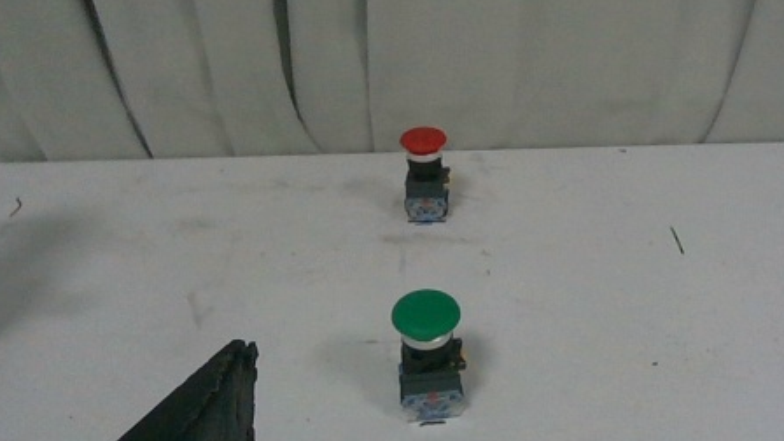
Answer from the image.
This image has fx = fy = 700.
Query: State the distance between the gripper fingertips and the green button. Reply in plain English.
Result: Approximately 12.4 inches.
